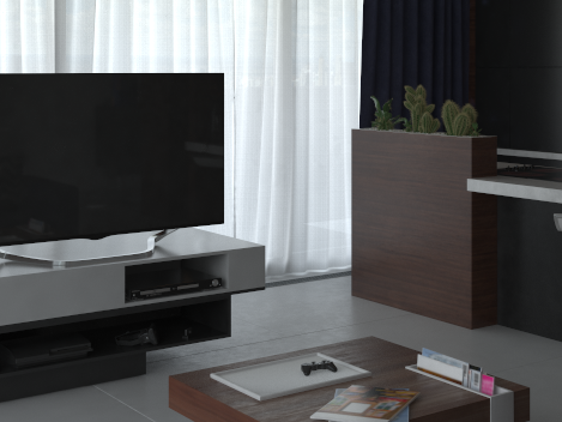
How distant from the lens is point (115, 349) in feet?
15.3

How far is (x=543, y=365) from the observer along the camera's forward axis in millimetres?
4707

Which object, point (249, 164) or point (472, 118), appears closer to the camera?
point (472, 118)

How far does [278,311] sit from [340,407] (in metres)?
2.81

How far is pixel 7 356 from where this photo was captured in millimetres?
4469

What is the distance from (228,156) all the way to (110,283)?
2.10 metres

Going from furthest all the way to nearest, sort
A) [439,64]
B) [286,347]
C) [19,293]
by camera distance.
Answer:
1. [439,64]
2. [286,347]
3. [19,293]

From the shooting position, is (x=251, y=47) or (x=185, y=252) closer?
(x=185, y=252)

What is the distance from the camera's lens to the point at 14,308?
172 inches

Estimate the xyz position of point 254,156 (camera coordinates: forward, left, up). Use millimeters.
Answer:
(6598, 161, 337)

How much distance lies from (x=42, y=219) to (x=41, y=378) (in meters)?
0.63

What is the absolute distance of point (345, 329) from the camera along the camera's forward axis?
545 centimetres

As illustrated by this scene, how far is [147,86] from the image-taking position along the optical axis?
4.76 meters

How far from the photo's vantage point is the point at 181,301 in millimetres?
4739

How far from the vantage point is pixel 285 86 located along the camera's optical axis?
21.9 ft

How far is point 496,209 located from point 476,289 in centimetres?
42

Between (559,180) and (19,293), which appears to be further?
(559,180)

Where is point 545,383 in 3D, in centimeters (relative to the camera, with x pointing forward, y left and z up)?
(445, -110, -72)

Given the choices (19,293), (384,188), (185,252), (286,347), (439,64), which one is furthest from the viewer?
(439,64)

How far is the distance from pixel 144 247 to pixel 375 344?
152cm

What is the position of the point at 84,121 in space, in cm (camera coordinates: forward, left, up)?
(463, 83, 39)

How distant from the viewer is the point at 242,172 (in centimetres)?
663

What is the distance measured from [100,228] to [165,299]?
16.4 inches
